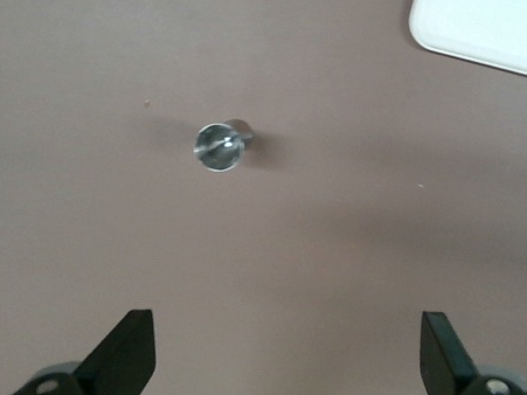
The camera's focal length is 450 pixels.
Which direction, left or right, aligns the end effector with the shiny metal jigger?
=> left
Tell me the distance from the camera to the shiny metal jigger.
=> ~18.1 in
